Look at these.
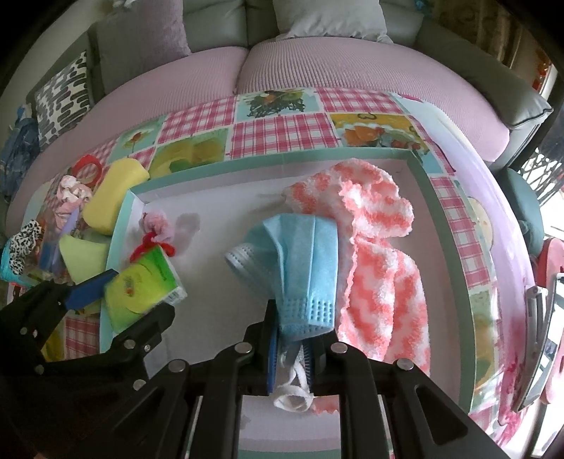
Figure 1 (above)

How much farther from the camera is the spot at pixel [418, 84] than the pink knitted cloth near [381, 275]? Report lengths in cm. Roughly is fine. Depth-wise, the spot at pixel [418, 84] exceeds the pink knitted cloth near [381, 275] by 19 centimetres.
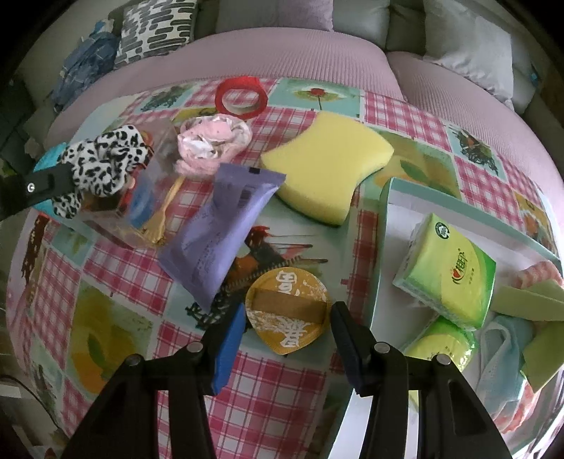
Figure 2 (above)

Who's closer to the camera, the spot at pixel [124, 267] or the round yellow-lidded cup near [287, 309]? The nearer to the camera, of the spot at pixel [124, 267] and the round yellow-lidded cup near [287, 309], is the round yellow-lidded cup near [287, 309].
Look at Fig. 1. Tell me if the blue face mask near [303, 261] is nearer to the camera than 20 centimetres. Yes.
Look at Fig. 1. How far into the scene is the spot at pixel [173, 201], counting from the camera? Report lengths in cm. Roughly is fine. By my estimate, the spot at pixel [173, 201] is 20 centimetres from the camera.
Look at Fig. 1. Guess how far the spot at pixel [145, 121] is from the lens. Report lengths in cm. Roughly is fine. Measured from the camera, the spot at pixel [145, 121] is 31 centimetres away.
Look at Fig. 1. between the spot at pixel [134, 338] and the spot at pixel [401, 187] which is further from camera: Out of the spot at pixel [134, 338] and the spot at pixel [401, 187], the one further from the camera is the spot at pixel [401, 187].
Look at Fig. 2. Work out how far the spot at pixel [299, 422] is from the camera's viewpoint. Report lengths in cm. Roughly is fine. The z-distance from the camera to the spot at pixel [299, 422] is 11 centimetres.
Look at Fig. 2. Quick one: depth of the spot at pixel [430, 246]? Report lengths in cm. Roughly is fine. The distance between the lens and the spot at pixel [430, 246] is 10 centimetres.
